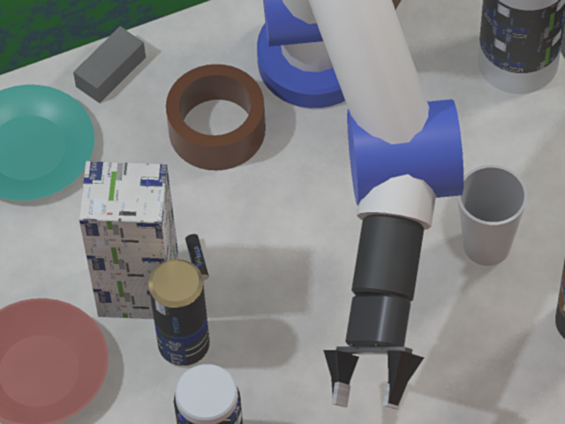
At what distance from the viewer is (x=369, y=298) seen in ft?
7.385

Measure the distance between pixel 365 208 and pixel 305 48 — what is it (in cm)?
27.0

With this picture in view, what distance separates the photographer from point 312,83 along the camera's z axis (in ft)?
8.178

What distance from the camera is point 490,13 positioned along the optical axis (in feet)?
7.969

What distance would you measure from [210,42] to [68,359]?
0.413 metres

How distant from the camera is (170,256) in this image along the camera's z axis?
2.324 metres

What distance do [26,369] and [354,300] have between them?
0.350 meters

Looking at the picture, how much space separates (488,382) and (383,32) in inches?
15.32

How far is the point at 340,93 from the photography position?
8.198ft

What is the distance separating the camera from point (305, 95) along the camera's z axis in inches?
98.18

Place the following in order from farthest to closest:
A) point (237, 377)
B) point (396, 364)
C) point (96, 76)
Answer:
point (96, 76) > point (237, 377) > point (396, 364)

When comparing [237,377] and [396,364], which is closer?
[396,364]

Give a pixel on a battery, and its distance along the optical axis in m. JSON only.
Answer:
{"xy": [197, 254], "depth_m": 2.413}

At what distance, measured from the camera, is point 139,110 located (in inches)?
99.29

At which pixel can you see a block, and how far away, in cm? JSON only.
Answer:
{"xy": [109, 64], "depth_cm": 251.7}

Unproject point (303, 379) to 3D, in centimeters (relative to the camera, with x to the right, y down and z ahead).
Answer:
(2.1, 16.9, 235.2)

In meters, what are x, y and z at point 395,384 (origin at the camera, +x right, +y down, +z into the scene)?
(0.107, 0.163, 2.212)

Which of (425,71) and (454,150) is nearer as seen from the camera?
(454,150)

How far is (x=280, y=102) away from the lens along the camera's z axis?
2523mm
